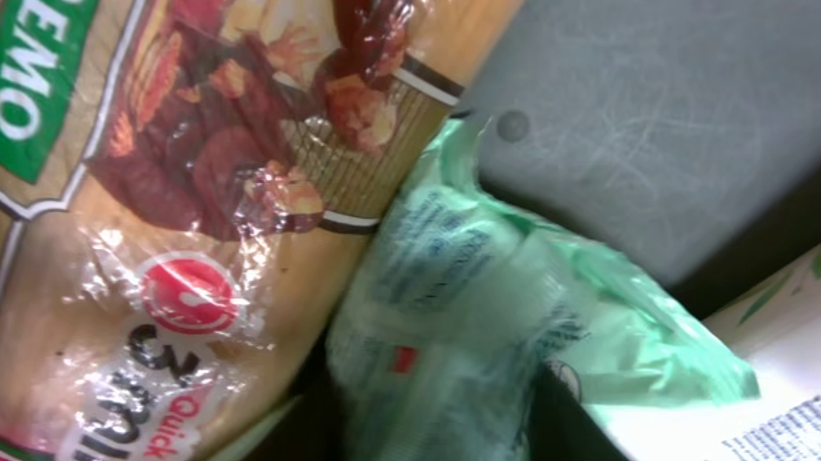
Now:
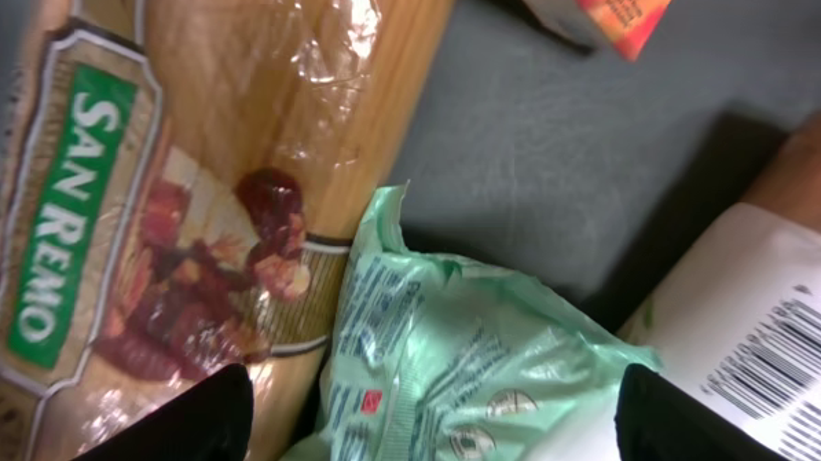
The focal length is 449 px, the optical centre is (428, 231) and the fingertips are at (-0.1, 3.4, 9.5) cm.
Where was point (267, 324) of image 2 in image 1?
[326, 175]
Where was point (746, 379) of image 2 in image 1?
out of view
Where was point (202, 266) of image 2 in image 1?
[252, 74]
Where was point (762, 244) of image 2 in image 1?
out of view
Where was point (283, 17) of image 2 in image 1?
out of view
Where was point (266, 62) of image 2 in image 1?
out of view
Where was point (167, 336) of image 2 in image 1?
[189, 166]
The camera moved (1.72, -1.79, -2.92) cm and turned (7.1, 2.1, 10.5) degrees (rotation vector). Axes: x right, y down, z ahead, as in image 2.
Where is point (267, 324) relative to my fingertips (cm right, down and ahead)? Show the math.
Same point in image 1: (326, 175)
Lens distortion: small
Corrected for the turn = (326, 175) rotated by (-7.1, -2.1, -10.5) degrees = (306, 251)
Shift in y = 251 - 324 = -73 px
Pixels from centre = 251 - 231 = 20 px
Depth = (focal length · move down - pixels from centre · move ahead) / shift = (449 · (-1.79) - 20 · (-2.92)) / (-73) = (-803.71 - (-58.4)) / (-73) = -745.31 / (-73) = 10.2 cm
Right of the camera = (x - centre x) · depth / focal length = (267 - 428) · 10.2 / 449 = -3.7 cm
Down from the camera = (y - centre y) · depth / focal length = (324 - 231) · 10.2 / 449 = 2.1 cm
Offset = (right, down, depth) - fingertips = (-3.7, 2.1, 10.2) - (-0.1, 3.4, 9.5) = (-3.6, -1.3, 0.7) cm
Between the fingers? maybe
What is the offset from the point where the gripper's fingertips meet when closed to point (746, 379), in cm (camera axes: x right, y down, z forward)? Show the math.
Same point in image 1: out of view, so can't triangulate
Estimated depth ≈ 9.7 cm
Right of the camera = (x - centre x) · depth / focal length = (746 - 428) · 9.7 / 449 = 6.9 cm
Down from the camera = (y - centre y) · depth / focal length = (379 - 231) · 9.7 / 449 = 3.2 cm
Offset = (right, down, depth) - fingertips = (6.9, 3.2, 9.7) - (-0.1, 3.4, 9.5) = (7.0, -0.2, 0.2) cm
Between the fingers? no
